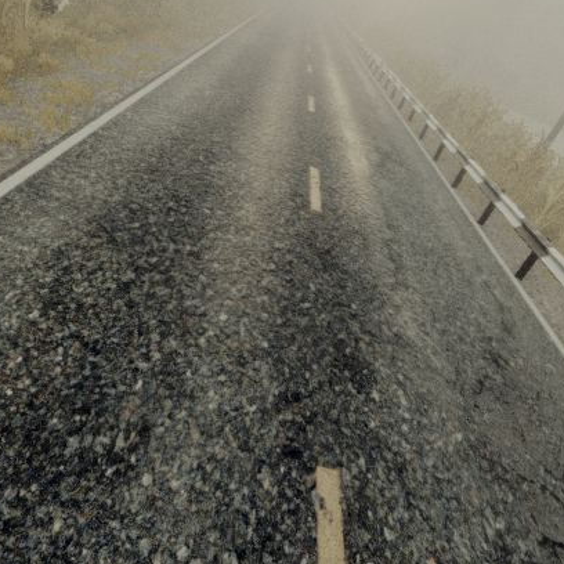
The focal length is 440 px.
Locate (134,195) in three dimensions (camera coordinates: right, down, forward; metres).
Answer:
(-1.81, -1.09, 5.41)

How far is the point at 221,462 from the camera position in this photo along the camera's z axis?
3154 millimetres

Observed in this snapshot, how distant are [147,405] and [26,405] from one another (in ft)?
2.46

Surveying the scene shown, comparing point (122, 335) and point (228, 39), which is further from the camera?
point (228, 39)

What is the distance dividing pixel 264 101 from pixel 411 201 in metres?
4.68

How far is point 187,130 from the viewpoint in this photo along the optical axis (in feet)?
24.9

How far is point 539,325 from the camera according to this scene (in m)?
6.43

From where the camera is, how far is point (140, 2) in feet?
46.6

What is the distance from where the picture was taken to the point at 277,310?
4546mm

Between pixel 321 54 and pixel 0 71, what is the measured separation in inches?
700

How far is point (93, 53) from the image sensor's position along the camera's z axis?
968 centimetres

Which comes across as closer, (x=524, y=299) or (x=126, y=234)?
(x=126, y=234)

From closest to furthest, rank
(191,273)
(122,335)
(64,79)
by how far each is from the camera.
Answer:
(122,335) → (191,273) → (64,79)

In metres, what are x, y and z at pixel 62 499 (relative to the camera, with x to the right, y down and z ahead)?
(-1.22, 1.20, 2.70)

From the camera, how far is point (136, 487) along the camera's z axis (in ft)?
9.40

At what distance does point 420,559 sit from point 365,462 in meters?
0.66

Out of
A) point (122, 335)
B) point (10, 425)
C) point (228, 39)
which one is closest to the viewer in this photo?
point (10, 425)

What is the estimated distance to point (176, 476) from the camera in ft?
9.81

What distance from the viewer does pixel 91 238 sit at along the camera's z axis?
4538mm

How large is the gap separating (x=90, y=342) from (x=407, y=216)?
588 cm

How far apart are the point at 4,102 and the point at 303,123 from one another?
604cm

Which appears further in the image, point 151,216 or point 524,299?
point 524,299
